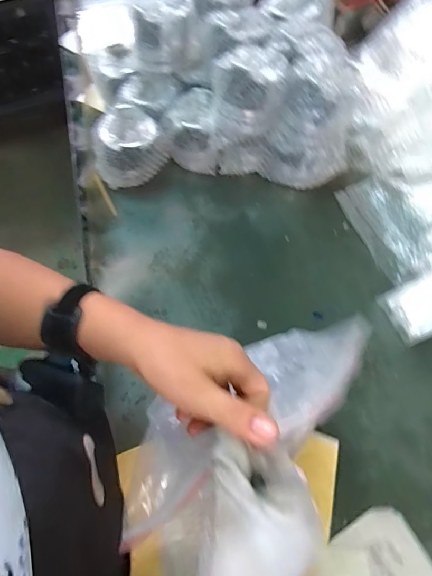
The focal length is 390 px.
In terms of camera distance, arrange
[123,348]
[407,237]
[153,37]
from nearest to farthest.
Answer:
[123,348] → [153,37] → [407,237]

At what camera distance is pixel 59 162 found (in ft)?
5.313

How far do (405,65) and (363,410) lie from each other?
67.5cm

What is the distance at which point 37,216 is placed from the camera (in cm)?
162.8

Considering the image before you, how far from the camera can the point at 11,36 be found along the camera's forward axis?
1192 millimetres

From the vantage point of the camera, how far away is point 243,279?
0.665 metres

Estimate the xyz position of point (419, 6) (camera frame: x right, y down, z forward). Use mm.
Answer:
(440, -622, 796)

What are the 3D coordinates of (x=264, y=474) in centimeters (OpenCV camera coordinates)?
(2.9, 12.1, 30.4)

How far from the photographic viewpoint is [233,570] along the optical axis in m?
0.273

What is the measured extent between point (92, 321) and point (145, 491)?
146mm

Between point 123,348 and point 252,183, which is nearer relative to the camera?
point 123,348

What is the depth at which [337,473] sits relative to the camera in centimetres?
58.4

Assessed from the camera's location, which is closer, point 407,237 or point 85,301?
point 85,301

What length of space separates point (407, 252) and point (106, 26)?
88.2 cm

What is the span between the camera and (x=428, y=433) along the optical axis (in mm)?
617

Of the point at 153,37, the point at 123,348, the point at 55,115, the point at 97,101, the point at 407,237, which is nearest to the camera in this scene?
the point at 123,348

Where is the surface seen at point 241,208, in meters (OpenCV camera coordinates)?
(0.049, -0.184, 0.839)

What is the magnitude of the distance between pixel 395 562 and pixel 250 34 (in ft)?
2.439

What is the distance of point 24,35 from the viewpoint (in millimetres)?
1206

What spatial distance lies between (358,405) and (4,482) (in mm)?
512

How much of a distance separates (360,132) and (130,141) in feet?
1.407

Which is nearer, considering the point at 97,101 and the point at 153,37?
the point at 153,37

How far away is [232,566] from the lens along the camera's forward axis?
0.898 ft
